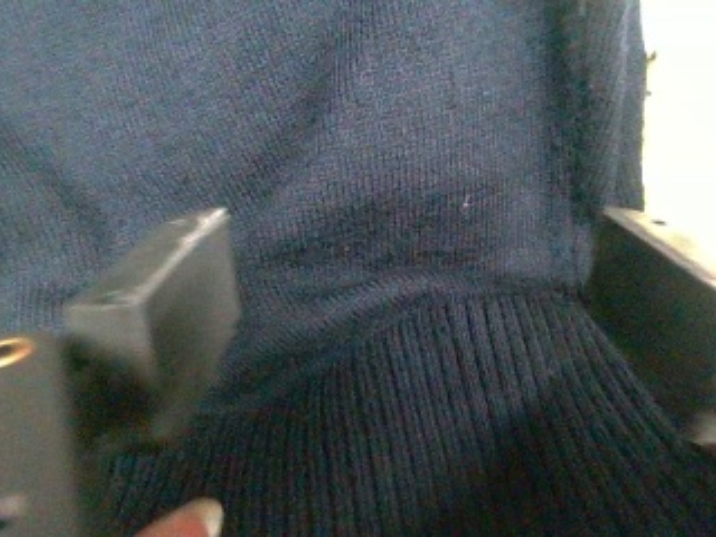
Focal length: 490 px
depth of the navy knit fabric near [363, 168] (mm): 109
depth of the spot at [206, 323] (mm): 85
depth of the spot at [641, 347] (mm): 83
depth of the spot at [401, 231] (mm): 117
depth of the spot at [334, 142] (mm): 109
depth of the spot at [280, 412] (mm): 117
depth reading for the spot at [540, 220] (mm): 118
